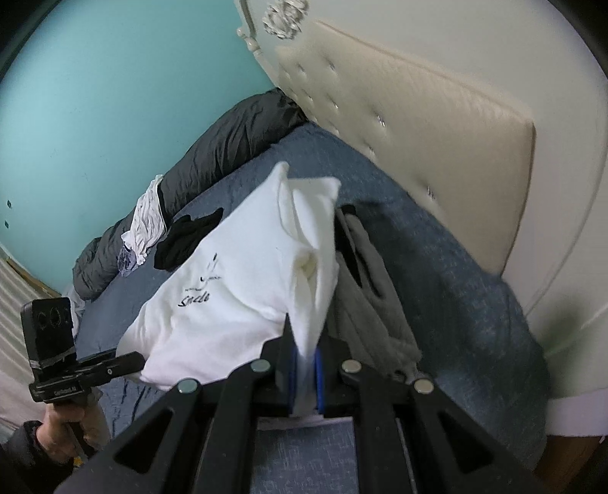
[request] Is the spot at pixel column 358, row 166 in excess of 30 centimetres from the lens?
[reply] Yes.
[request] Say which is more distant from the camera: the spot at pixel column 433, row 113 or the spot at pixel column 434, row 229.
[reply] The spot at pixel column 434, row 229.
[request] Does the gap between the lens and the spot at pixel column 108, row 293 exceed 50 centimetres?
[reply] Yes.
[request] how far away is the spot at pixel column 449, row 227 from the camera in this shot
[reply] Approx. 28.7 centimetres.
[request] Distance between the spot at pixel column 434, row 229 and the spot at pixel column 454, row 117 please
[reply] Approx. 18.1 centimetres.
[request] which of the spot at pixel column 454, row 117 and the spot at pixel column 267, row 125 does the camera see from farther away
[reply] The spot at pixel column 267, row 125.
